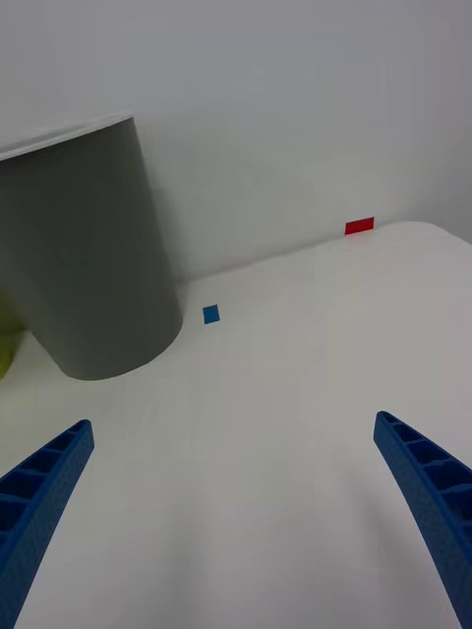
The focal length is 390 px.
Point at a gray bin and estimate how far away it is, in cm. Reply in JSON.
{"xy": [88, 266], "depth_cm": 33.9}
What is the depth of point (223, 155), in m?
0.477
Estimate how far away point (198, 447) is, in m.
0.310
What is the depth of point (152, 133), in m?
0.447
